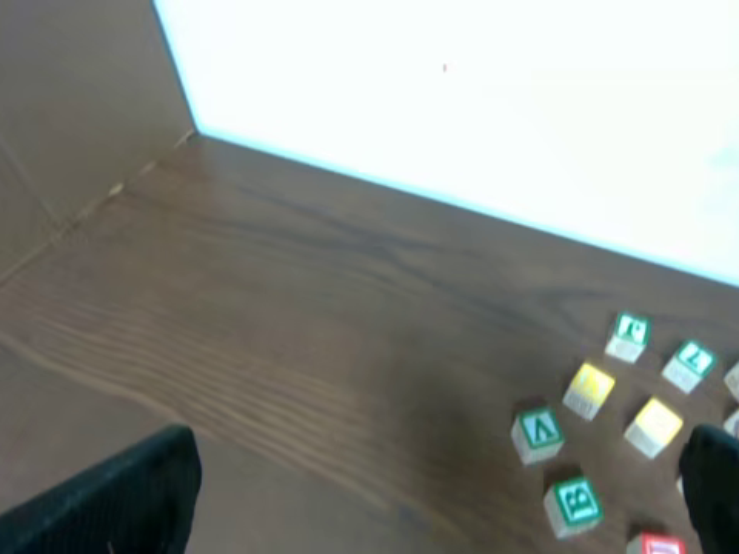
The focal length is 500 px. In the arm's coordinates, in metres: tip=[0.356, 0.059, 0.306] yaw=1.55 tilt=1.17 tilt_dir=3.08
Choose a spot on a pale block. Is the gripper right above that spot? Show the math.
Pale block: at (591, 385)
Spot straight below the gripper: below the picture
Error right in the picture ~ 0.156 m
Error up in the picture ~ 0.174 m
Picture right, in the arm's axes = (cos(yaw), sin(yaw)) = (cos(1.55), sin(1.55)) = (0.021, 1.000)
Picture up, in the arm's axes = (-sin(yaw), cos(yaw)) = (-1.000, 0.021)
Move = error right * picture right + error up * picture up = 0.156 * (0.021, 1.000) + 0.174 * (-1.000, 0.021) = (-0.171, 0.160) m
New position = tip + move = (0.356, 0.059) + (-0.171, 0.160) = (0.185, 0.219) m
Length of the move = sqrt((-0.171)**2 + 0.160**2) = 0.234 m
Lined up (within 0.02 m)? 0.234 >= 0.02, so no
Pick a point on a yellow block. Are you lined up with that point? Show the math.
Yellow block: at (659, 422)
Spot straight below the gripper: below the picture
Error right in the picture ~ 0.207 m
Error up in the picture ~ 0.141 m
Picture right, in the arm's axes = (cos(yaw), sin(yaw)) = (cos(1.55), sin(1.55)) = (0.021, 1.000)
Picture up, in the arm's axes = (-sin(yaw), cos(yaw)) = (-1.000, 0.021)
Move = error right * picture right + error up * picture up = 0.207 * (0.021, 1.000) + 0.141 * (-1.000, 0.021) = (-0.137, 0.210) m
New position = tip + move = (0.356, 0.059) + (-0.137, 0.210) = (0.219, 0.269) m
Length of the move = sqrt((-0.137)**2 + 0.210**2) = 0.251 m
Lined up (within 0.02 m)? 0.251 >= 0.02, so no
